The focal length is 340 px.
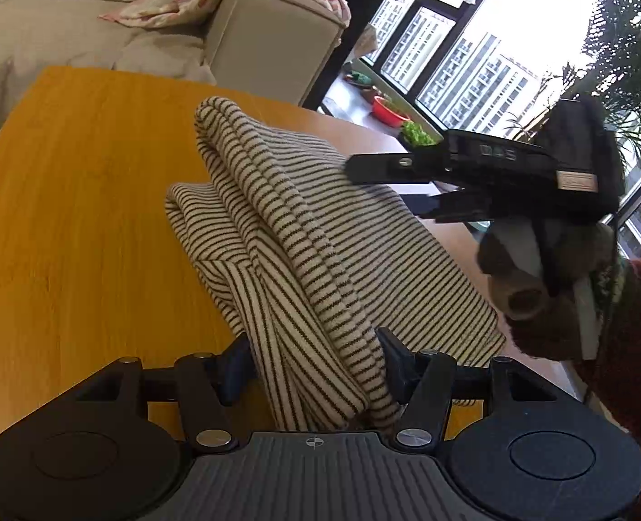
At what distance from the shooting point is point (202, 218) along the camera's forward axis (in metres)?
0.154

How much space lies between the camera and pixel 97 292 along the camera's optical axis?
0.149 meters

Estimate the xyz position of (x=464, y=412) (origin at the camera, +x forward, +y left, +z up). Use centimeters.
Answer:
(20.5, -10.1, -10.6)

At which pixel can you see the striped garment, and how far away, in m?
(312,247), 0.127 m

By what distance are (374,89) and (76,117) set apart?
3.078 metres

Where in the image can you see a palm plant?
(631,62)

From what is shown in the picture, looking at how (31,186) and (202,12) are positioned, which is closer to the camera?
(31,186)

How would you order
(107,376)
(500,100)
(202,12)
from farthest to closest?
(500,100) > (202,12) > (107,376)

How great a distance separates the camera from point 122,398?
6.9 cm

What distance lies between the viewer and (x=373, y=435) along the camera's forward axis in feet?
0.205

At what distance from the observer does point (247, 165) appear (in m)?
0.139

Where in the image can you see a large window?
(471, 57)

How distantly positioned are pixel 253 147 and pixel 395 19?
3.730 metres

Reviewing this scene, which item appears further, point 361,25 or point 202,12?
point 361,25

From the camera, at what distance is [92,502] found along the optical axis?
1.44 inches

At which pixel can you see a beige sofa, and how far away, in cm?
(84, 38), 46.1 cm

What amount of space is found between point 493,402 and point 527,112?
2.547m

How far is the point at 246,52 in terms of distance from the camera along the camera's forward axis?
1.889ft

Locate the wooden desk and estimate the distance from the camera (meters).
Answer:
[76, 211], 0.170 meters

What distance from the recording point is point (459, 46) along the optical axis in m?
2.268

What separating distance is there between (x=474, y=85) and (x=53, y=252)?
9.383ft

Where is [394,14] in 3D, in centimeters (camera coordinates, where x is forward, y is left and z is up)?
(282.6, -79.6, 257.3)
